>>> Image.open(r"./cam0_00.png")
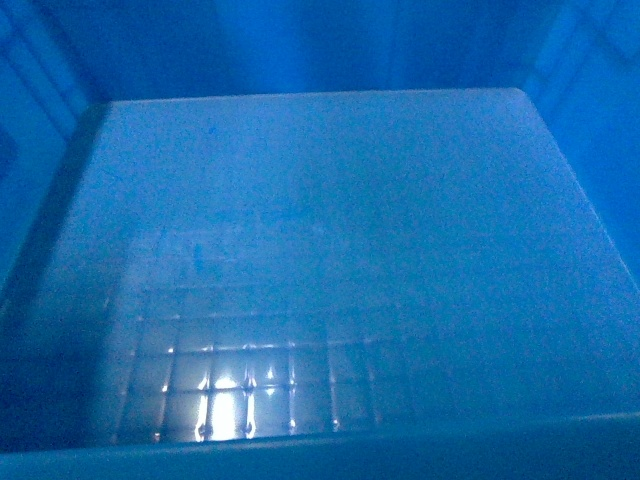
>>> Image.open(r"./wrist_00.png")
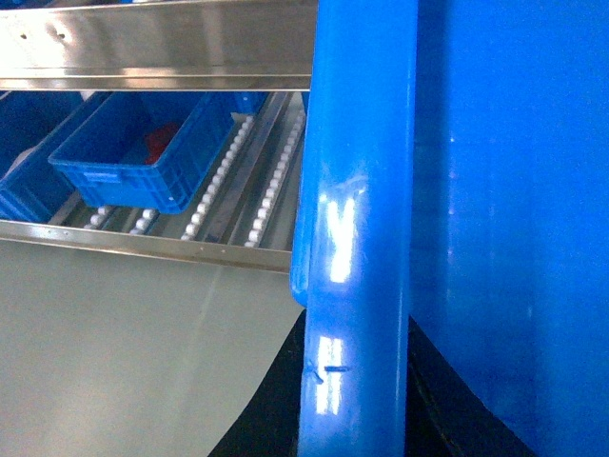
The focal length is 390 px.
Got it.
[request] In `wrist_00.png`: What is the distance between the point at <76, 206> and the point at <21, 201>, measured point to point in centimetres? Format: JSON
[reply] {"estimate_cm": 11.3}
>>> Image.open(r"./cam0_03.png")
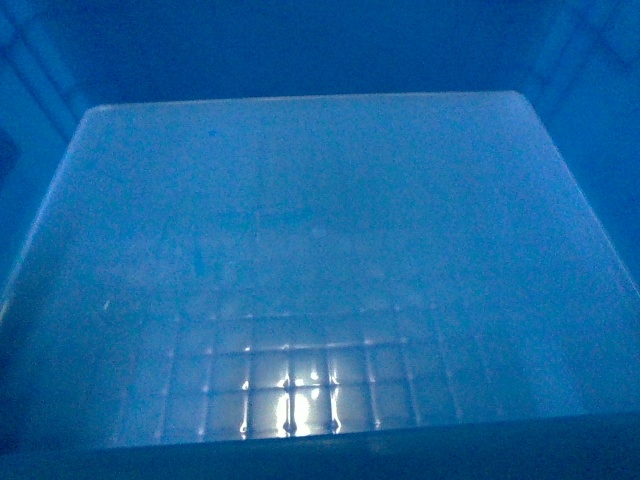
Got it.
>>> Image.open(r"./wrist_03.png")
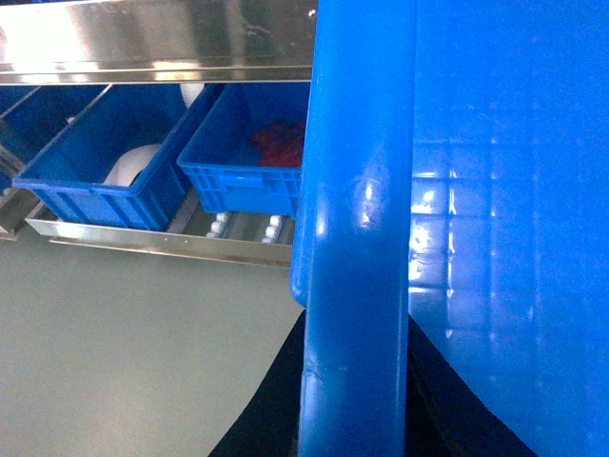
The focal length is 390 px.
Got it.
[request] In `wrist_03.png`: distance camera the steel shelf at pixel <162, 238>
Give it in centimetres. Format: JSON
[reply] {"estimate_cm": 99.6}
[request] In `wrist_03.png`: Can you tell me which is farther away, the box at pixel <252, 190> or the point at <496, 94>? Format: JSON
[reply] {"estimate": "box at pixel <252, 190>"}
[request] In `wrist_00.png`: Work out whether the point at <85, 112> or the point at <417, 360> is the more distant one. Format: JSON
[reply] {"estimate": "point at <85, 112>"}
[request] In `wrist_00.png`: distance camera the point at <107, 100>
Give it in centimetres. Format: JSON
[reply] {"estimate_cm": 102.2}
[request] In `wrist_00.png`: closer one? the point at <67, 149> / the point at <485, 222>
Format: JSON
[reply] {"estimate": "point at <485, 222>"}
